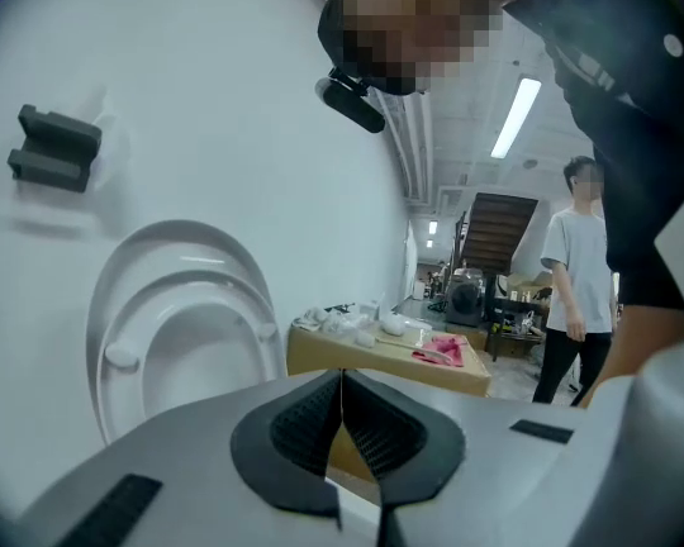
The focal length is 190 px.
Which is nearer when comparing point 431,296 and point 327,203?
point 327,203

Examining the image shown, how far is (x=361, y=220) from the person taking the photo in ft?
4.903

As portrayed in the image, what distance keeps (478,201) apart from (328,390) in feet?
15.277

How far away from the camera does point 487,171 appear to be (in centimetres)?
264.9

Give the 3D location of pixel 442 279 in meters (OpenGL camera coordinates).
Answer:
(2.550, -0.145, -4.524)

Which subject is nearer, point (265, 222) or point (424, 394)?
point (424, 394)

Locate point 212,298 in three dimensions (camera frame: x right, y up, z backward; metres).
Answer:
(-0.231, -0.044, -0.298)

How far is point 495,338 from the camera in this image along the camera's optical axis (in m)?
2.514

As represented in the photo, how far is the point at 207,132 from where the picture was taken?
0.394 meters

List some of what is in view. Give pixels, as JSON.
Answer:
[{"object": "person", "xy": [580, 281]}]

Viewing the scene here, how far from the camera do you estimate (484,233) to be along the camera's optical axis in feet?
11.614

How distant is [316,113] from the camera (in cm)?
80.0

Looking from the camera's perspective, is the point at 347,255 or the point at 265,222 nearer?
the point at 265,222

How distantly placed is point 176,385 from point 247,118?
0.766m

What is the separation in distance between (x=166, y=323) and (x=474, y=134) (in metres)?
3.428

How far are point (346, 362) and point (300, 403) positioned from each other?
2.510ft

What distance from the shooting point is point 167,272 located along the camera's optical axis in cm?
23.1

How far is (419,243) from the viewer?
15.554 feet
